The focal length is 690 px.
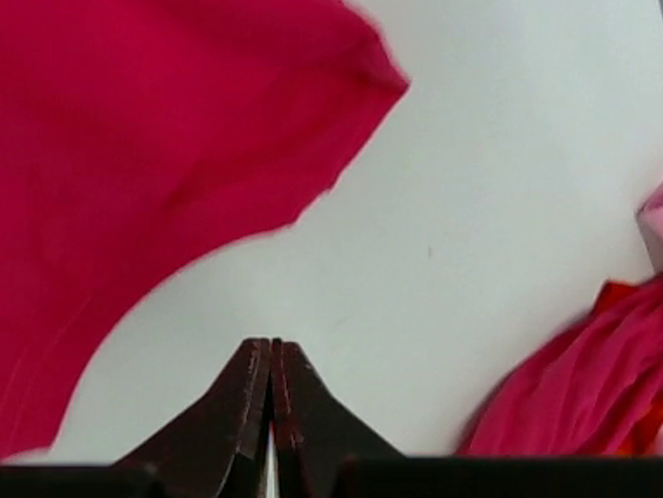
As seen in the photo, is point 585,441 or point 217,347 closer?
point 217,347

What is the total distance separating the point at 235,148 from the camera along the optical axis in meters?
0.269

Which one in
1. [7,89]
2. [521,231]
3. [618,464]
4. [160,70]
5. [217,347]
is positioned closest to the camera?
[618,464]

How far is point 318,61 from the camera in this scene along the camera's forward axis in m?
0.269

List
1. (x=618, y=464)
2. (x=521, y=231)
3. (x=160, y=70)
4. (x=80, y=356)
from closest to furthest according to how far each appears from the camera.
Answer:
1. (x=618, y=464)
2. (x=160, y=70)
3. (x=80, y=356)
4. (x=521, y=231)

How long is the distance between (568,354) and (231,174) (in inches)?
9.05

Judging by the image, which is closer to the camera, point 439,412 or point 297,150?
point 297,150

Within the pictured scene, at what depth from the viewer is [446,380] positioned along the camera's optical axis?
389 mm

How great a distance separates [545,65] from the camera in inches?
13.27

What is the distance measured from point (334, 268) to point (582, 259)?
16.2 cm

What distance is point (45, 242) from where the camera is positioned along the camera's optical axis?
0.818 ft

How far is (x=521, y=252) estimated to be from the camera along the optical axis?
378 millimetres

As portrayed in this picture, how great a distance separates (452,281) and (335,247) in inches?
3.01

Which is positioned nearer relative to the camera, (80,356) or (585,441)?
(80,356)

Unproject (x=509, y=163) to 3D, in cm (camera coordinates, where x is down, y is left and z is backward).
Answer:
(-4.2, -8.8, -35.0)

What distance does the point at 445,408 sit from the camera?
397mm

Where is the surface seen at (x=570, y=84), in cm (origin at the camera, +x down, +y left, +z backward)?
(-8.1, -11.7, -34.9)

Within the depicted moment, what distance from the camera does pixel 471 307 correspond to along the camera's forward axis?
0.376m

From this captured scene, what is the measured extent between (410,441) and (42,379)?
0.213m

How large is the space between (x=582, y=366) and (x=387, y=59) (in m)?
0.214

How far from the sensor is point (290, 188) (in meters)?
0.290

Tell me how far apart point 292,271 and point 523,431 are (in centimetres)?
17.1

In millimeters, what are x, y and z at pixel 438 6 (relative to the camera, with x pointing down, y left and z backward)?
(-104, -45, -297)
